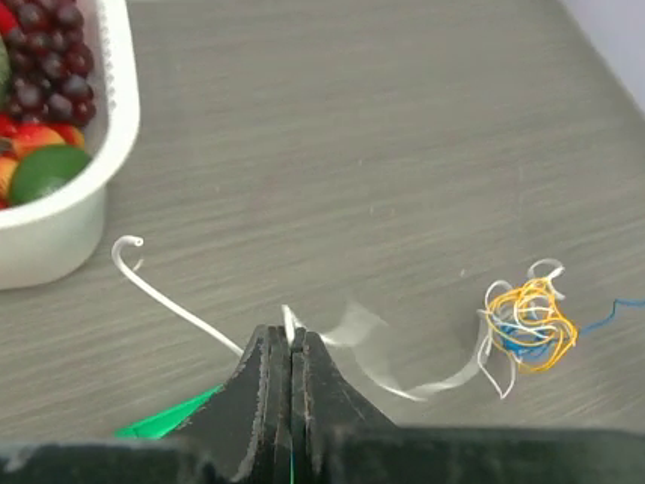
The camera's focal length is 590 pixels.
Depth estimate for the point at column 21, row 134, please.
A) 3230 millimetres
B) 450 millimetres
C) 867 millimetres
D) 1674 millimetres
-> B) 450 millimetres
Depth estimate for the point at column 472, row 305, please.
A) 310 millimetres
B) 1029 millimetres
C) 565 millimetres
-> C) 565 millimetres
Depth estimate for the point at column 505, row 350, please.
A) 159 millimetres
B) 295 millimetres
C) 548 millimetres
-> C) 548 millimetres
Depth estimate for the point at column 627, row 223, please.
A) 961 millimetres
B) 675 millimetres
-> B) 675 millimetres
